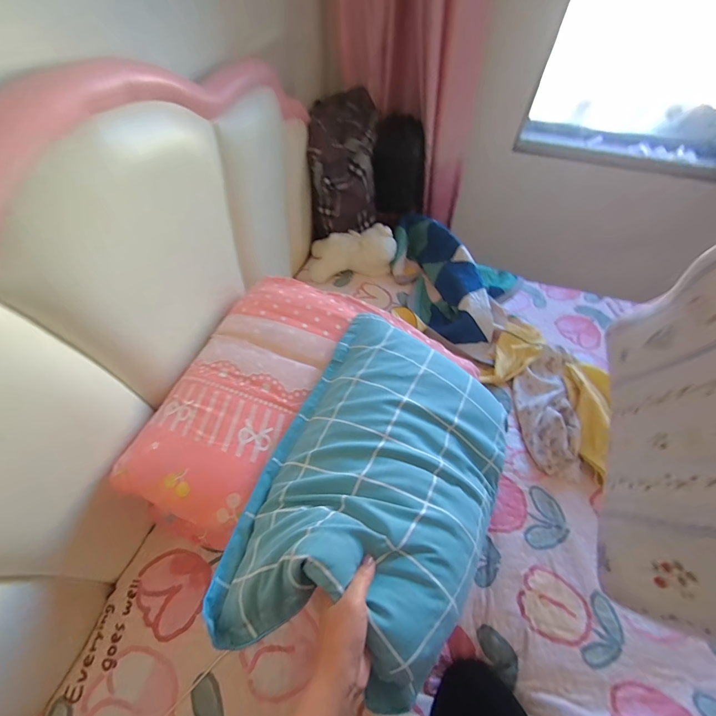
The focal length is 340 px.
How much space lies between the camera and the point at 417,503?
1.491 ft

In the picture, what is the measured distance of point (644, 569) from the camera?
0.43 metres

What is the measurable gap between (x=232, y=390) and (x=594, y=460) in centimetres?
84.3

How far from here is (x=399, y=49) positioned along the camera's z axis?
44.69 inches

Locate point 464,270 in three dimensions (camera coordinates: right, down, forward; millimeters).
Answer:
(331, -273, 1068)

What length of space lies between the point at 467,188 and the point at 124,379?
5.479 ft

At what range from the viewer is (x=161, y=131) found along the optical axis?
0.56m

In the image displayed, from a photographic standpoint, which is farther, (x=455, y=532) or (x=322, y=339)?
(x=322, y=339)

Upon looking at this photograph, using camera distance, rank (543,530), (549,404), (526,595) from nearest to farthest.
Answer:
(526,595)
(543,530)
(549,404)

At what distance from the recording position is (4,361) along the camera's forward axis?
1.423 feet

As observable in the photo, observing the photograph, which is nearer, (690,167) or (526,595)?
(526,595)

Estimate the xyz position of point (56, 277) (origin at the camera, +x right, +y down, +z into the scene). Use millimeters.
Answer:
(-406, -108, 465)

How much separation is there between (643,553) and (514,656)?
384mm

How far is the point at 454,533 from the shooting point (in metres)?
0.44

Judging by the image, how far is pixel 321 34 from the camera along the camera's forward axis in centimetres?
113.8

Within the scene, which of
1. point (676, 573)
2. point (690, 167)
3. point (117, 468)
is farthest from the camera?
point (690, 167)

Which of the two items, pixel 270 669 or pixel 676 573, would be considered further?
pixel 270 669

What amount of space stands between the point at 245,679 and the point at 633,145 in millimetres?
2012

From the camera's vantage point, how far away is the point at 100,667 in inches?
23.07

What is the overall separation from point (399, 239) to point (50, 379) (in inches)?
41.25

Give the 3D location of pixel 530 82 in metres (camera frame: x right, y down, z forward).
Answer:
(0.565, -0.903, 1.128)

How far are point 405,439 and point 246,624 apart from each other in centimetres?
30.0

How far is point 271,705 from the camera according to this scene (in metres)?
0.57
